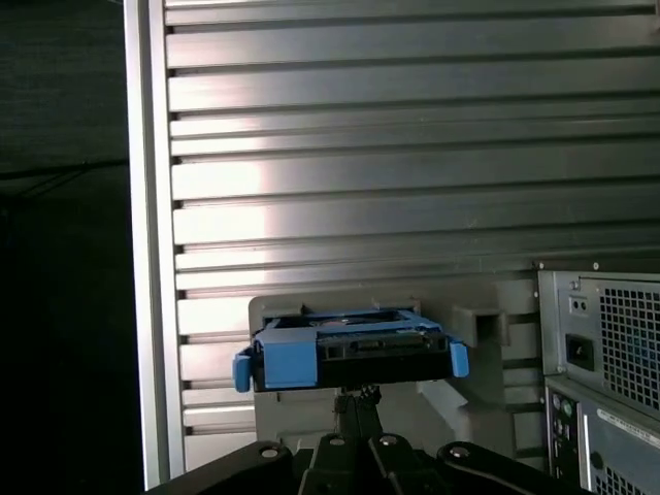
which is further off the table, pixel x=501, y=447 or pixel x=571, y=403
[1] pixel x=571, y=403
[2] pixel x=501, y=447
2
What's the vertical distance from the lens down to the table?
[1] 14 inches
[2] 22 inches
1
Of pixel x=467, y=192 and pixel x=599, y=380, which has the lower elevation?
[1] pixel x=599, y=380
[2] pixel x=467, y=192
2
